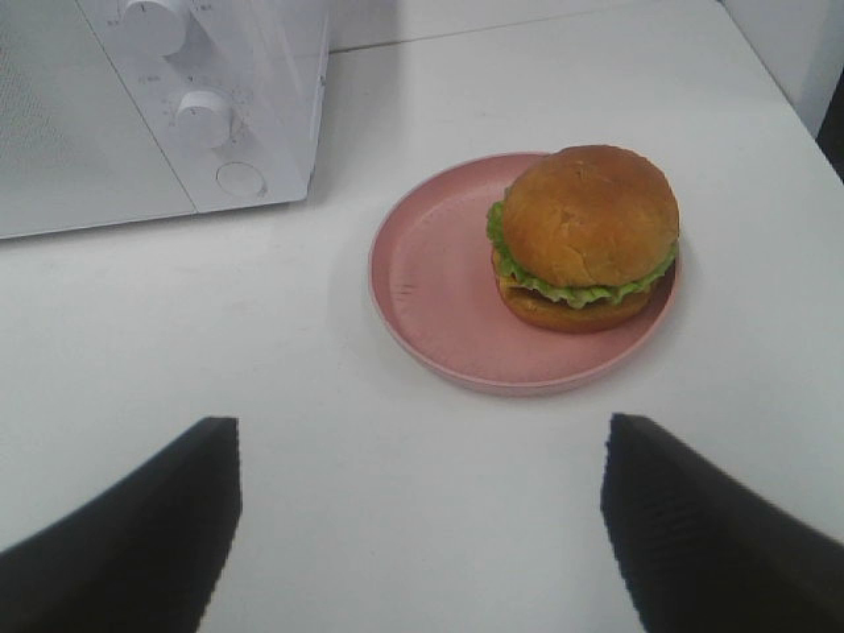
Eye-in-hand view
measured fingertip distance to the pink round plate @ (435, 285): 35 centimetres
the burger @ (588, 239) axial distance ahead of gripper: 24 centimetres
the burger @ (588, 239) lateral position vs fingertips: 10 centimetres to the right
